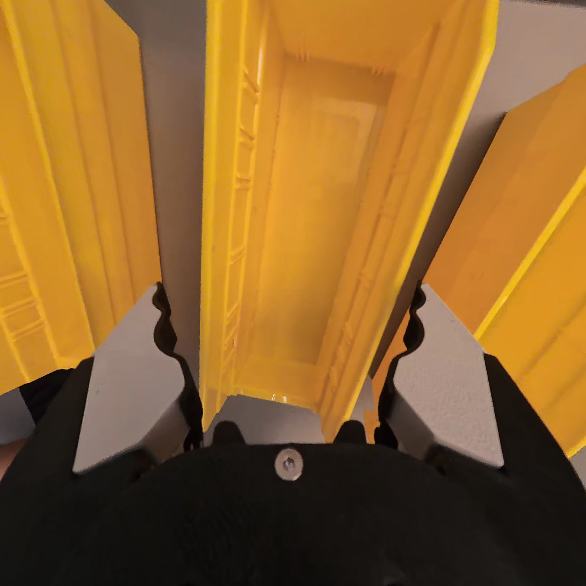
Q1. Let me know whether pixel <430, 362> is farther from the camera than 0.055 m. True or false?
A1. true

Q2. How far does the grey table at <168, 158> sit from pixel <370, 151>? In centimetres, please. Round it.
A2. around 17 cm

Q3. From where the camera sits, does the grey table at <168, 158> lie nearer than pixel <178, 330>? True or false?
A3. true

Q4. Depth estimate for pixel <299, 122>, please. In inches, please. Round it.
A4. around 7 in

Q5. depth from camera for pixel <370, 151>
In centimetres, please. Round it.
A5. around 19 cm

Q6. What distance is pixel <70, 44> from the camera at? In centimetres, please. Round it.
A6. around 12 cm

